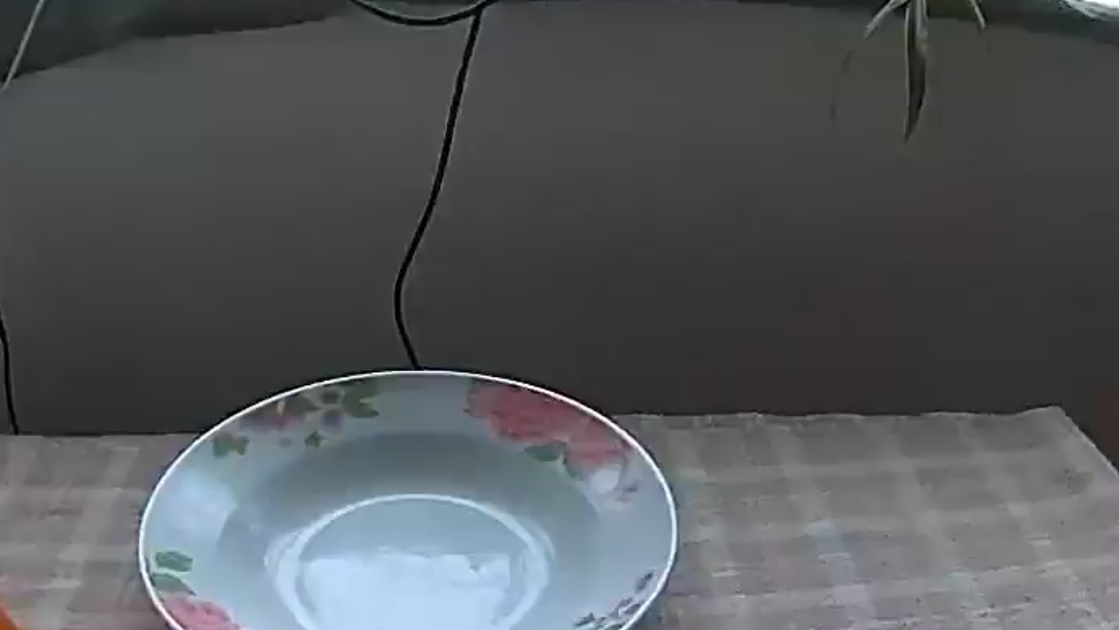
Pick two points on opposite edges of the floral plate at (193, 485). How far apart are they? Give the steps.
True size ≈ 17.8 cm
Edge pixels: (138, 540), (679, 540)
Apparent size = 679 - 138 = 541 px
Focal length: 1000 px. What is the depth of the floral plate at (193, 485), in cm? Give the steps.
Depth = focal length · true size / apparent size = 1000 · 17.8 / 541 = 32.9 cm
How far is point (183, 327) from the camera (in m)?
0.547
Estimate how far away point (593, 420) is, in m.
0.376
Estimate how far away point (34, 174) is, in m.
0.498
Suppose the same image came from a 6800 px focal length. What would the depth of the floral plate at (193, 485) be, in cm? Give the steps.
Depth = focal length · true size / apparent size = 6800 · 17.8 / 541 = 223.7 cm
